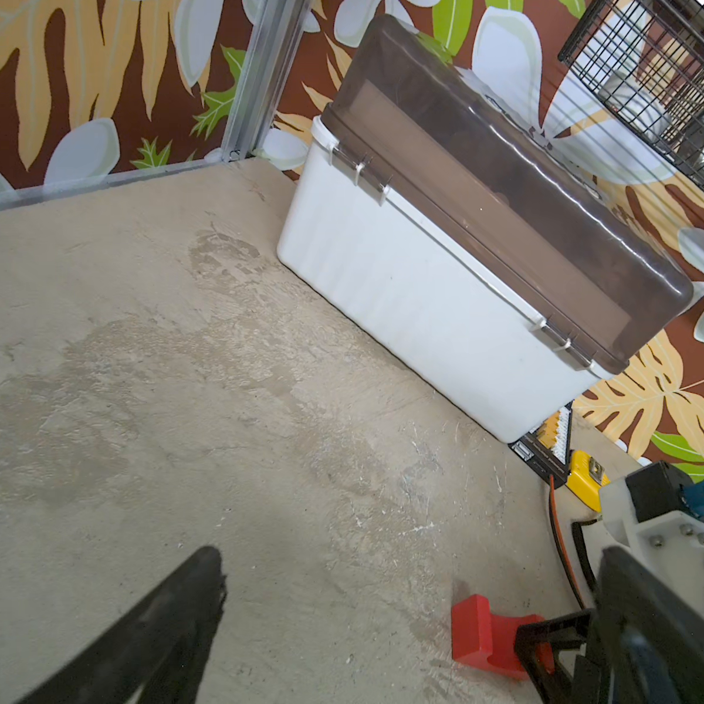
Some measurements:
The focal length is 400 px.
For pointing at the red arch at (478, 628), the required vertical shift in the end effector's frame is down.
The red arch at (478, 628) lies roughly 198 mm from the fingertips.
